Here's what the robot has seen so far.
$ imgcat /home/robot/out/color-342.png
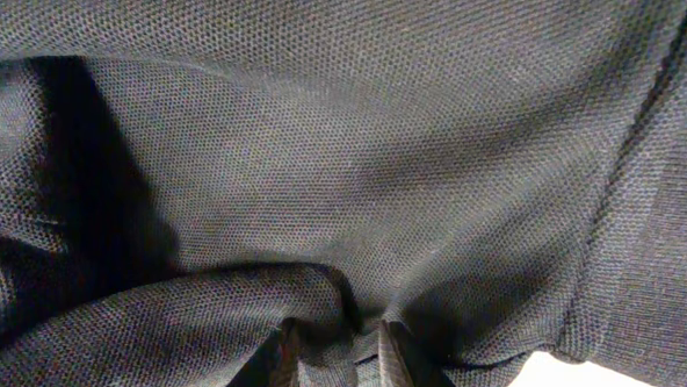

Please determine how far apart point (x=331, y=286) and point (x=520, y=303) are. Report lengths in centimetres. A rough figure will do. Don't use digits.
Five centimetres

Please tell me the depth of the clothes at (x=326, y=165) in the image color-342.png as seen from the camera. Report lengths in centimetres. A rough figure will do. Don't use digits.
Nine centimetres

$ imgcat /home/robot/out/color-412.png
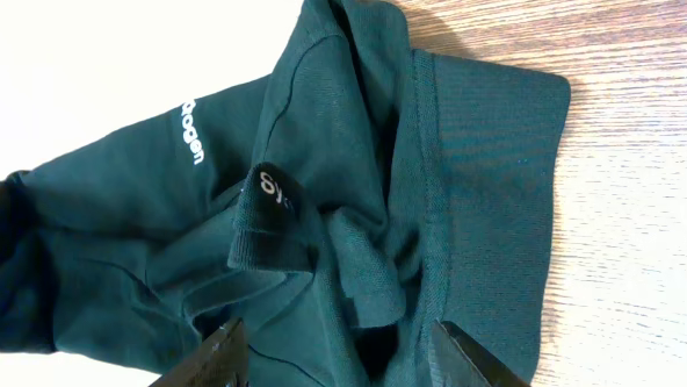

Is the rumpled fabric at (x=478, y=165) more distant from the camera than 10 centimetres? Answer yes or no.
Yes

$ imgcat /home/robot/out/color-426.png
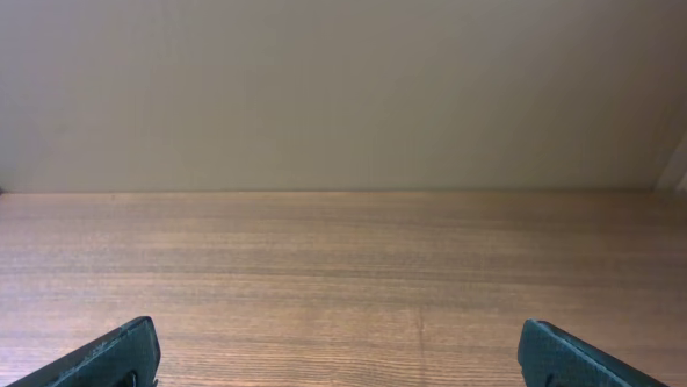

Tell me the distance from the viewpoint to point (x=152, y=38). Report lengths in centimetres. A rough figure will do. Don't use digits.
Fifty-three centimetres

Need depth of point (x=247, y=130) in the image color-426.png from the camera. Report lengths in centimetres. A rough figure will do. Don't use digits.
Fifty-nine centimetres

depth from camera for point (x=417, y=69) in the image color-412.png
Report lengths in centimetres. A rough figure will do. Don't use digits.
Eighteen centimetres

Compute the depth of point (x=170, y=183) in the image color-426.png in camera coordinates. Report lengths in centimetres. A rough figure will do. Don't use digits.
Sixty-four centimetres

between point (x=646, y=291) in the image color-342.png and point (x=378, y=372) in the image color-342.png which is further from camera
Point (x=378, y=372) in the image color-342.png

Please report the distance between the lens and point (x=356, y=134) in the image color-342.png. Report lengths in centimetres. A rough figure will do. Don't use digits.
Nine centimetres

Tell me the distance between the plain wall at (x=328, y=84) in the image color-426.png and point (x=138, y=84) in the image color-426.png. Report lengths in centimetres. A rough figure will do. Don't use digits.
Twenty-eight centimetres

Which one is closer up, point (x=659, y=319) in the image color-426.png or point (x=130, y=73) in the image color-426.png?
Point (x=659, y=319) in the image color-426.png

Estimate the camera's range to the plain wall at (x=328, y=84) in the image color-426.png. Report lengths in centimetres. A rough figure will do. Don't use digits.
Fifty-five centimetres

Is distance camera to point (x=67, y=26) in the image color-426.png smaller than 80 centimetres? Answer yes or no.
Yes

